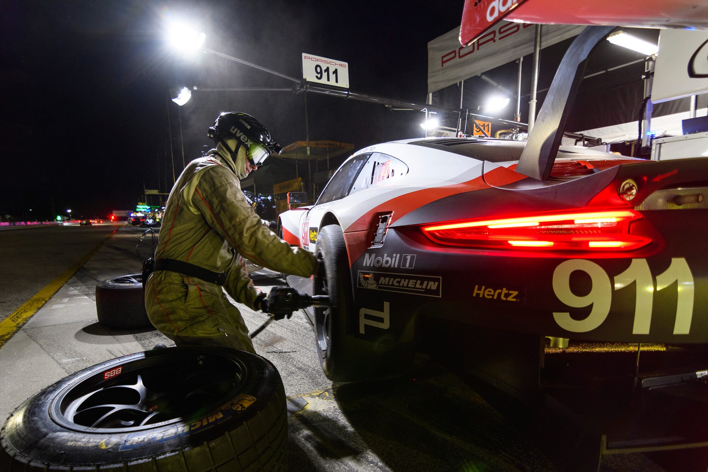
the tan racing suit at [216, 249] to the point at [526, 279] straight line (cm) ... 127
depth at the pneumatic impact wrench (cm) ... 178
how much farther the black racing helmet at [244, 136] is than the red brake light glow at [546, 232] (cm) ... 80
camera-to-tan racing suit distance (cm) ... 189
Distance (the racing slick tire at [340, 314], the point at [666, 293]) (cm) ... 108
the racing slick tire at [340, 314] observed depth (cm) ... 175
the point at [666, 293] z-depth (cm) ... 114
